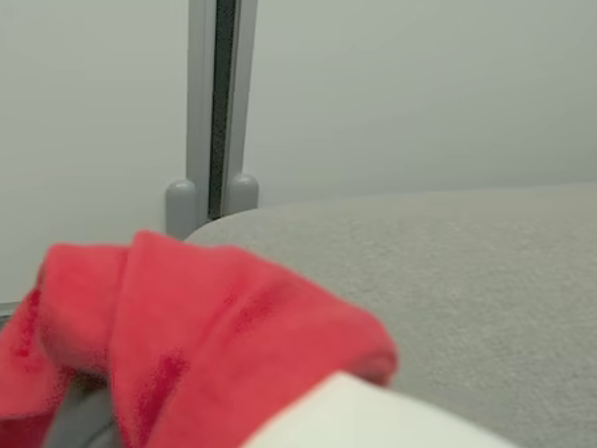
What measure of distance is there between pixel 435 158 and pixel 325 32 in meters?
0.24

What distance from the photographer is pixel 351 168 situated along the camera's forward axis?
2.872 feet

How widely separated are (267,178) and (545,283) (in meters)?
0.45

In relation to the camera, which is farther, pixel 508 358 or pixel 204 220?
pixel 204 220

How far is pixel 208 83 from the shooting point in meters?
0.75

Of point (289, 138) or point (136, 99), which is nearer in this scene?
point (136, 99)

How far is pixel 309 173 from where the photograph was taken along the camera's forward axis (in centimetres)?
86.0

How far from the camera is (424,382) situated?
1.173 ft

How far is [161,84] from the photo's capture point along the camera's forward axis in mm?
731

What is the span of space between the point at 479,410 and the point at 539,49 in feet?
2.08

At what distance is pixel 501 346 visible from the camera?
0.39 meters

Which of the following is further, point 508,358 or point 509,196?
point 509,196

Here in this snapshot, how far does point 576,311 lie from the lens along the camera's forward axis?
0.42 meters

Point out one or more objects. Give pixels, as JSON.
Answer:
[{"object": "garment", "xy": [170, 351]}]

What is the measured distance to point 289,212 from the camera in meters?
0.55

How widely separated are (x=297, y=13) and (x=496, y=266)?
0.40 metres

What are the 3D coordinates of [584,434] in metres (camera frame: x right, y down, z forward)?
(0.135, 0.101, 0.335)

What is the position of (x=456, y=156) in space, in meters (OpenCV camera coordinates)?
(0.201, -0.087, 0.917)
